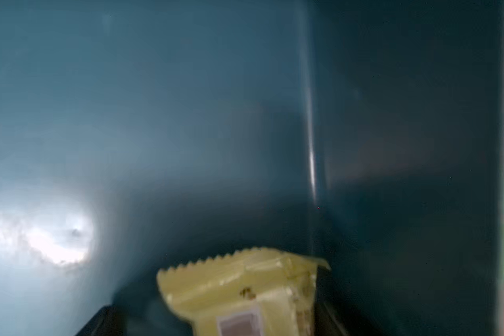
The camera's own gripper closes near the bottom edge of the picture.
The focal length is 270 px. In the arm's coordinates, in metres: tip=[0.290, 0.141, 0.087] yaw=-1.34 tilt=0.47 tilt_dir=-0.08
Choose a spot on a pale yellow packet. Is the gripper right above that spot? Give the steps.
Pale yellow packet: at (245, 296)
Spot straight below the gripper: (220, 317)
Gap right in the image ~ 0.005 m
Gap up in the image ~ 0.014 m
Image right, in the arm's axes = (cos(yaw), sin(yaw)) = (cos(-1.34), sin(-1.34)) = (0.229, -0.973)
Image up, in the arm's axes = (-sin(yaw), cos(yaw)) = (0.973, 0.229)
Move = gap right * image right + gap up * image up = 0.005 * (0.229, -0.973) + 0.014 * (0.973, 0.229) = (0.015, -0.002) m
New position = tip + move = (0.290, 0.141) + (0.015, -0.002) = (0.305, 0.139) m
Distance to move = sqrt(0.015**2 + (-0.002)**2) = 0.015 m
Lined up (within 0.02 m)? 0.015 < 0.02, so yes
